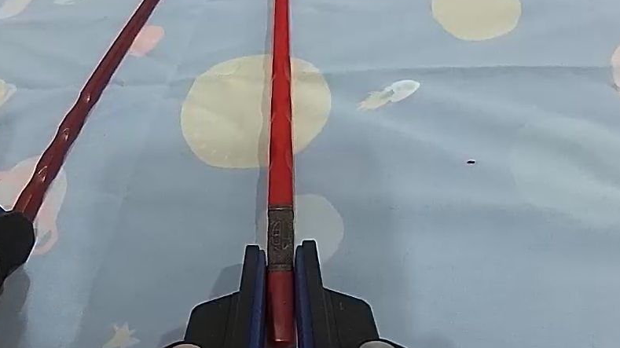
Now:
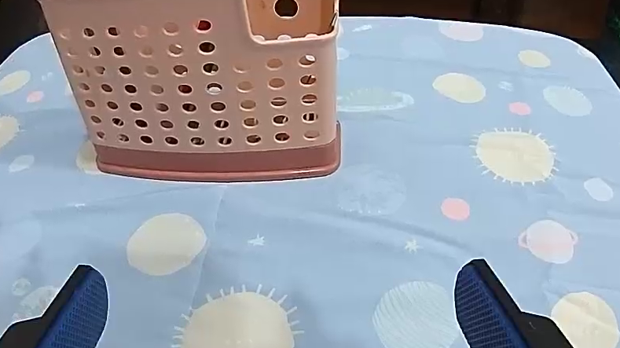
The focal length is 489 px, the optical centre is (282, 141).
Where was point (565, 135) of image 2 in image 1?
out of view
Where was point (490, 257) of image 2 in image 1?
out of view
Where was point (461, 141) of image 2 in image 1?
out of view
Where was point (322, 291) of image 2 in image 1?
out of view
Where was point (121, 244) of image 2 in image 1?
out of view
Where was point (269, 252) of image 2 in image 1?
out of view
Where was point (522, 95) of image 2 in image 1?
out of view
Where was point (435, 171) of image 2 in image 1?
out of view
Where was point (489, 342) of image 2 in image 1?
on the gripper
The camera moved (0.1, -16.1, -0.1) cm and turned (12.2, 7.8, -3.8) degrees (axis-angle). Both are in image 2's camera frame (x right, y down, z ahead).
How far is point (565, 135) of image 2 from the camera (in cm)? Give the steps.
Match in image 1: out of view, so can't triangulate
Depth by eye ≈ 35.4 cm
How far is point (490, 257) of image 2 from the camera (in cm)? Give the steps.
Match in image 1: out of view, so can't triangulate
Depth by eye ≈ 27.5 cm
